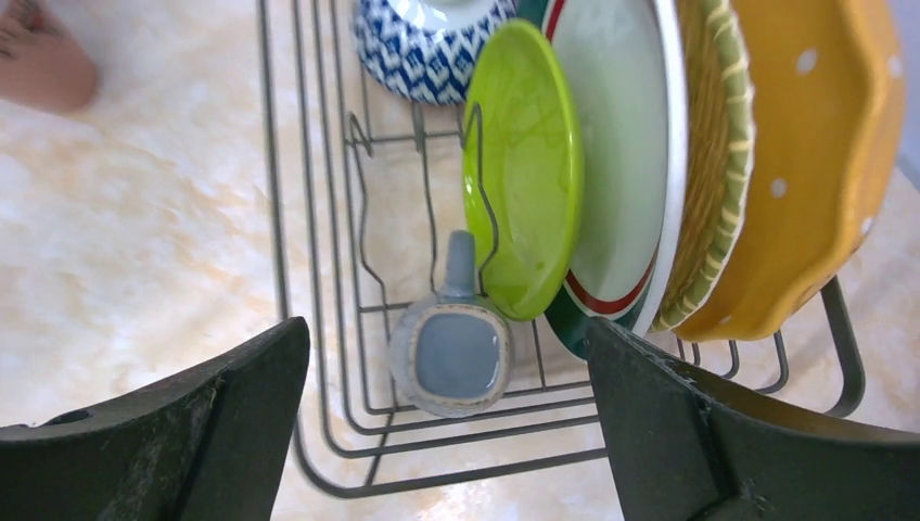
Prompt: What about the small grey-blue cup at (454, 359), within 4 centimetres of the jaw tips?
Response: no

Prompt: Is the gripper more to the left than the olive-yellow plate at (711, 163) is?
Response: yes

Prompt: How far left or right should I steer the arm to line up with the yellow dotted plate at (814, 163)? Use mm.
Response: That's 129 millimetres to the right.

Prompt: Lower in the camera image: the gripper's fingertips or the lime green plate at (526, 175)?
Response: In the camera image, the gripper's fingertips appear lower than the lime green plate at (526, 175).

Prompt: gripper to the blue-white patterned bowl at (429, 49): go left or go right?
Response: Easy: left.

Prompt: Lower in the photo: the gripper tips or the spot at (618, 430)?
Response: In the photo, the spot at (618, 430) appears lower than the gripper tips.

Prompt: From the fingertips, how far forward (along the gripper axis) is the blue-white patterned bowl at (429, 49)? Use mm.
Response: The blue-white patterned bowl at (429, 49): 194 millimetres.

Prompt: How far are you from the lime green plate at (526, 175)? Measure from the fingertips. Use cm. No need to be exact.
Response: Approximately 10 centimetres.

